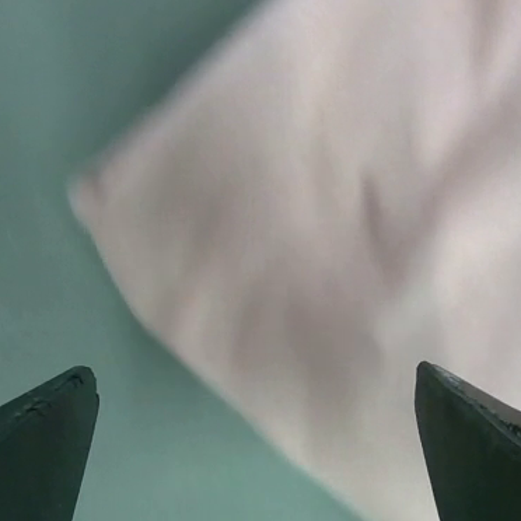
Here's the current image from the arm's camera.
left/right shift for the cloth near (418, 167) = right 6 cm
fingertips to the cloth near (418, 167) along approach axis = 8 cm
